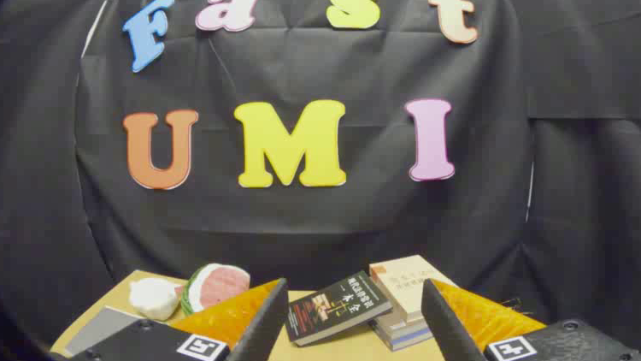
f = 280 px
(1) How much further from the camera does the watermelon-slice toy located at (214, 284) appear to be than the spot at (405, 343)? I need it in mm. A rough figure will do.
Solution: about 151mm
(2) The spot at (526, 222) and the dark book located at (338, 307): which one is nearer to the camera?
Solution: the dark book located at (338, 307)
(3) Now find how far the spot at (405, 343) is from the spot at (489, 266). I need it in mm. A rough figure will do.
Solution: about 642mm
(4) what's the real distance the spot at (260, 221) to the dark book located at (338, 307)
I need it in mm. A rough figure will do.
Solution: about 439mm
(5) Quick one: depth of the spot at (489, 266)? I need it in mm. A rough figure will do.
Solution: about 918mm
